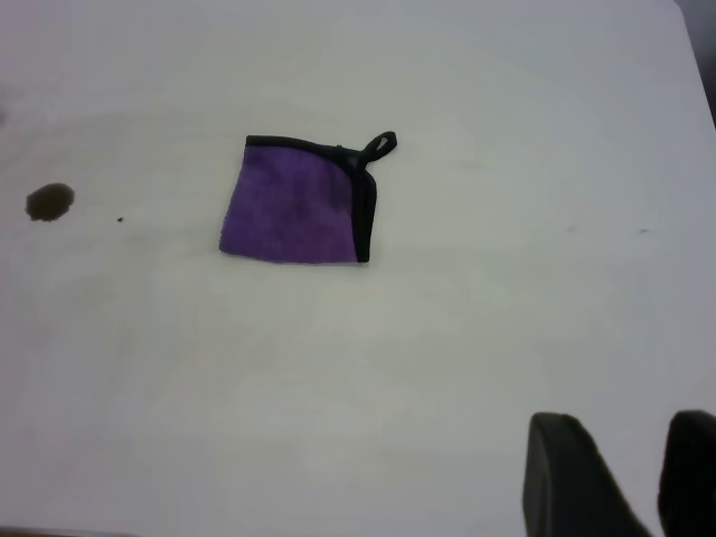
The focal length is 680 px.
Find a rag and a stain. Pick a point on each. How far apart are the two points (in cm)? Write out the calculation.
Rag: pixel (298, 207), depth ≈ 55.3 cm
Stain: pixel (49, 203), depth ≈ 56.8 cm
Offset across the image ≈ 20.6 cm
Depth offset = 56.8 - 55.3 = 1.5 cm
Straight-line distance = √(offset across the image² + depth offset²) = √(20.6² + 1.5²) = 20.7 cm
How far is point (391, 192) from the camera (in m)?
0.576
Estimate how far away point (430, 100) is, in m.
0.633
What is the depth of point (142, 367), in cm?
49.3
